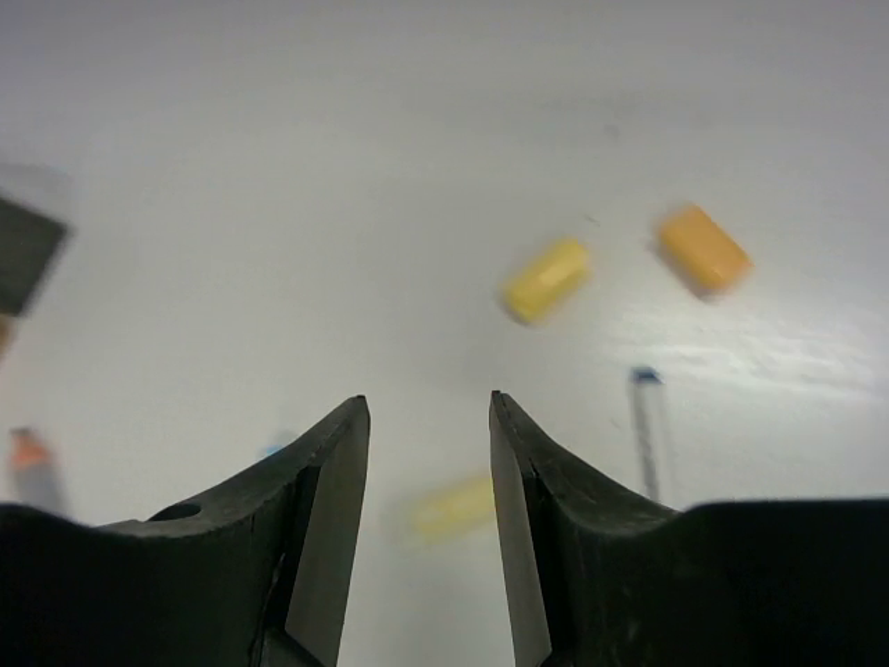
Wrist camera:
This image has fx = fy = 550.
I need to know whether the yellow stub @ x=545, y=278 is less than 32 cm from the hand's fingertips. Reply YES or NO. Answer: YES
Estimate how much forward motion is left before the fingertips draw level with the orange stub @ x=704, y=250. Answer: ~11.1 cm
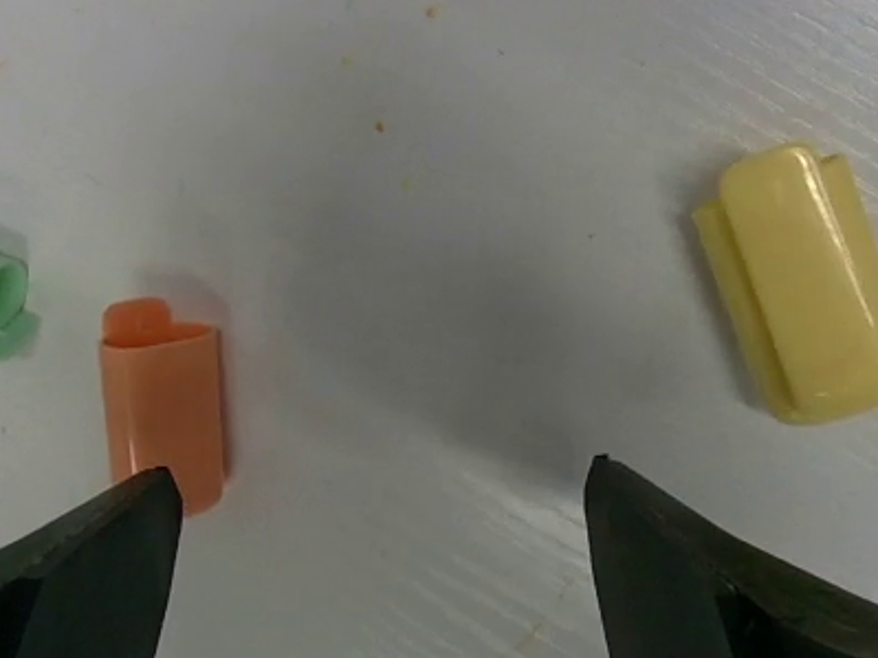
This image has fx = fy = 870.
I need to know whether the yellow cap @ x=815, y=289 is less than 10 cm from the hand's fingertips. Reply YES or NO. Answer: YES
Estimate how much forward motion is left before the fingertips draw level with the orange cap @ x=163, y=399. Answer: ~2.4 cm
